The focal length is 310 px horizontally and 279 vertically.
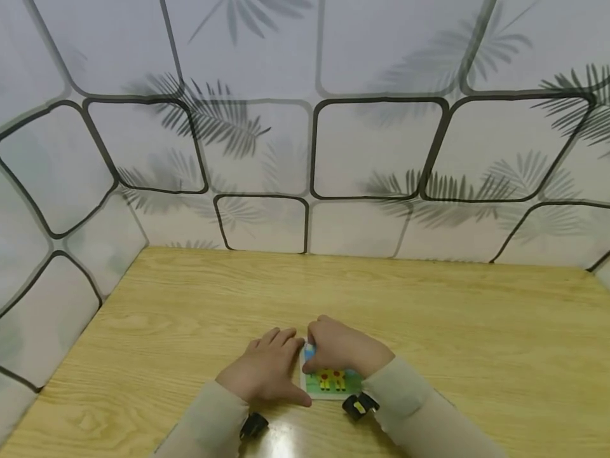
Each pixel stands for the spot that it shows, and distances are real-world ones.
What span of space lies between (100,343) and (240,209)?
37.2cm

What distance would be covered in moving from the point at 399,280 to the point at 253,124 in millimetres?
450

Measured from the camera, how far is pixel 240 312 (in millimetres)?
576

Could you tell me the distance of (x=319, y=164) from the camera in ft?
1.757

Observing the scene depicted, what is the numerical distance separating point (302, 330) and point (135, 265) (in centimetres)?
41.0

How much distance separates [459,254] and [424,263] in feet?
0.236

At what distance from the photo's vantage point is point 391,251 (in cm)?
68.9

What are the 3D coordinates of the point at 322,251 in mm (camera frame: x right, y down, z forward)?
(38, 56, 703)

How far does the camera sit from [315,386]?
47.4 cm

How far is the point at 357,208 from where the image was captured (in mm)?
604

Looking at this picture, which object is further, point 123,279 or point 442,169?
point 123,279

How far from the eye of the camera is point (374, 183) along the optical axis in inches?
22.15

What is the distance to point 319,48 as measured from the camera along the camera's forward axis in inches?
15.97

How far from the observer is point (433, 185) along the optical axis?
1.836 ft

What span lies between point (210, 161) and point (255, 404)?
0.432m

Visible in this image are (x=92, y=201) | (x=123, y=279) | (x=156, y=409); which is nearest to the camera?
(x=156, y=409)

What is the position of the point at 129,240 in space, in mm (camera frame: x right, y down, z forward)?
(-390, 28, 642)

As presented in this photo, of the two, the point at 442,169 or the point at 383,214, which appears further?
the point at 383,214

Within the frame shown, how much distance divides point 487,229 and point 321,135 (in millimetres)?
387

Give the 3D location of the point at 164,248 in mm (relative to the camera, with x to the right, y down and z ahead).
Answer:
(-345, 54, 714)

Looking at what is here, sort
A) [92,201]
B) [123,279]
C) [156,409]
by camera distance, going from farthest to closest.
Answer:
[123,279], [92,201], [156,409]

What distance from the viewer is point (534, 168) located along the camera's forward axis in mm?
539

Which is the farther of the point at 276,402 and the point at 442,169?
the point at 442,169
